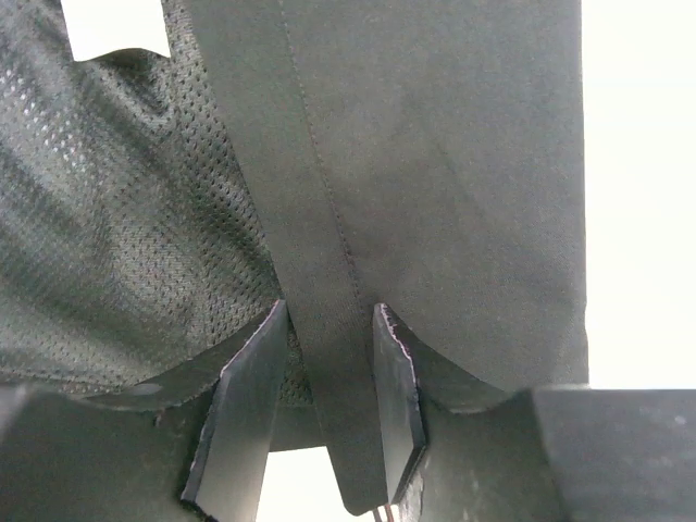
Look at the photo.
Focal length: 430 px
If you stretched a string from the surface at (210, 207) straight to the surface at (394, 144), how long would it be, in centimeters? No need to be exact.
Close to 6 centimeters.

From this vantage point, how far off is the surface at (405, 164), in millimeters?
About 126 millimeters from the camera.

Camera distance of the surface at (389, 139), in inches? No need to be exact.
The camera is 5 inches from the surface at (389, 139).

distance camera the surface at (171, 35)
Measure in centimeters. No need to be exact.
About 11 centimeters.

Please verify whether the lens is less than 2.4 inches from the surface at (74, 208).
No.

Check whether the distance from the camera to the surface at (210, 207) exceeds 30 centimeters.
No.

